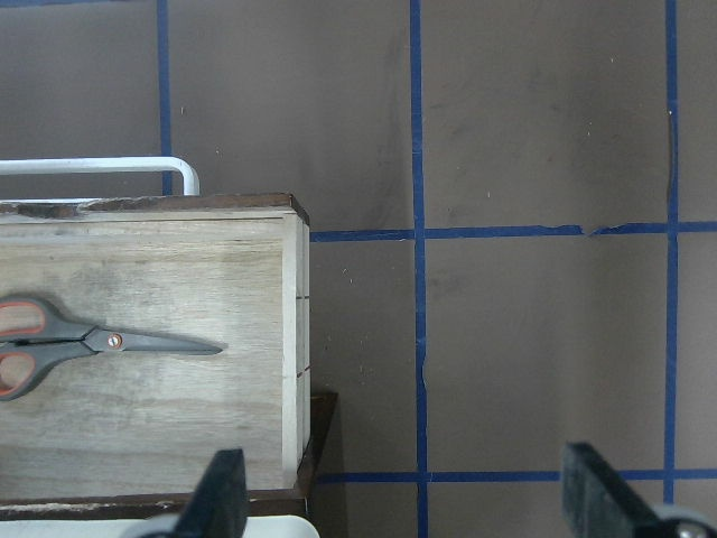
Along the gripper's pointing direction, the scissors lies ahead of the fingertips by 22.7 centimeters.
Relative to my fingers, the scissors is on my left.
